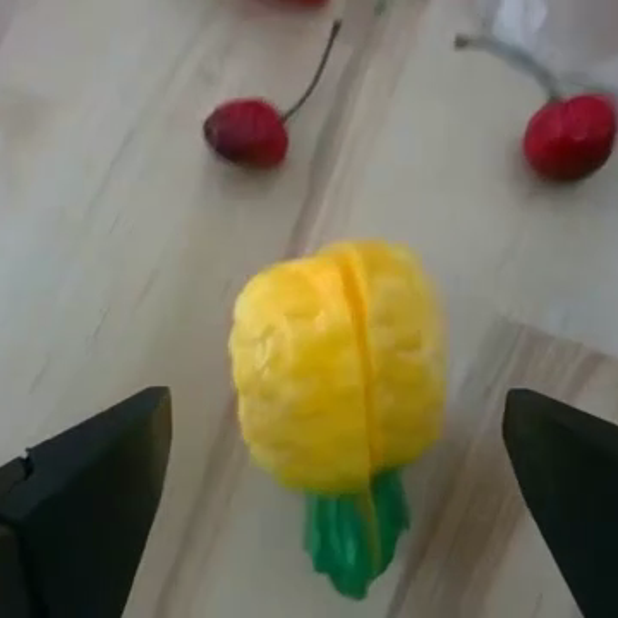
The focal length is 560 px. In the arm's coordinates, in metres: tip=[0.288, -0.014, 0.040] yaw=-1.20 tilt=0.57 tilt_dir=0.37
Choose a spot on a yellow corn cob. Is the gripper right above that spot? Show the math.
Yellow corn cob: at (339, 364)
Spot straight below the gripper: (340, 417)
Gap right in the image ≈ 0.000 m
Gap up in the image ≈ 0.009 m
Image right, in the arm's axes = (cos(yaw), sin(yaw)) = (cos(-1.20), sin(-1.20)) = (0.362, -0.932)
Image up, in the arm's axes = (-sin(yaw), cos(yaw)) = (0.932, 0.362)
Move = gap right × image right + gap up × image up = 0.000 × (0.362, -0.932) + 0.009 × (0.932, 0.362) = (0.008, 0.003) m
Goal = tip + move = (0.288, -0.014) + (0.008, 0.003) = (0.296, -0.011) m
Length of the move = √(0.008² + 0.003²) = 0.009 m
Lined up (within 0.02 m)? 0.009 < 0.02, so yes
